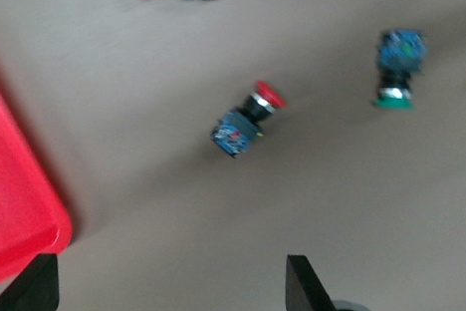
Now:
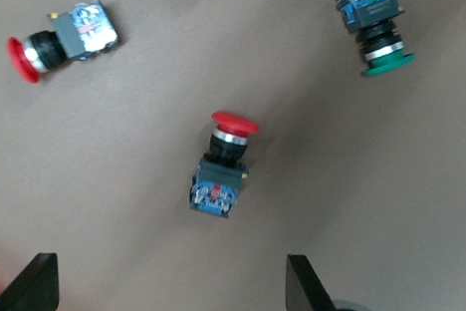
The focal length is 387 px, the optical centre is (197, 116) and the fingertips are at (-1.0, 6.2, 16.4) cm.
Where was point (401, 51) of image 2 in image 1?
[406, 99]
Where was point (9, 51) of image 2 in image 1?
out of view
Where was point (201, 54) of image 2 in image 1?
[269, 34]
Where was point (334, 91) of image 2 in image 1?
[346, 103]
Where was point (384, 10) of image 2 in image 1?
[409, 64]
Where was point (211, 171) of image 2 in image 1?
[239, 120]
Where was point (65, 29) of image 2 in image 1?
out of view
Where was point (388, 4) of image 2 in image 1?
[414, 61]
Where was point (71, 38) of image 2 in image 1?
out of view
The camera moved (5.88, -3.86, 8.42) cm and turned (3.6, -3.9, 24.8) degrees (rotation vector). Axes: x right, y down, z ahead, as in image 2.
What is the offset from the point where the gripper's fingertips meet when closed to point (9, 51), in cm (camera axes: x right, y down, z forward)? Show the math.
Match in image 1: out of view, so can't triangulate
Depth by eye: about 28.1 cm
Right of the camera = (x - centre x) * depth / focal length = (9 - 197) * 28.1 / 387 = -13.7 cm
Down from the camera = (y - centre y) * depth / focal length = (51 - 116) * 28.1 / 387 = -4.7 cm
From the fingertips = (right, down, depth) - fingertips = (-13.7, -4.7, 28.1) - (-1.0, 6.2, 16.4) = (-12.7, -10.9, 11.7) cm
If I closed now, would that point be between the fingertips? no
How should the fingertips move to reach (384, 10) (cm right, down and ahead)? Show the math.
Match in image 1: (409, 64)
Lens distortion: small
Corrected for the turn = (409, 64) rotated by (-3.6, 3.9, -24.8) degrees = (403, -5)
Parallax in x = 403 - 384 = 19 px
Pixels from centre = 403 - 197 = 206 px
Depth = (focal length * move right - pixels from centre * move ahead) / parallax = (387 * 5.88 - 206 * 8.42) / 19 = (2275.56 - 1734.52) / 19 = 541.04 / 19 = 28.5 cm
Right of the camera: about 13.9 cm
Down from the camera: about -7.9 cm
From the fingertips = (right, down, depth) - fingertips = (13.9, -7.9, 28.5) - (-1.0, 6.2, 16.4) = (14.9, -14.1, 12.1) cm
If I closed now, would that point be between the fingertips? no
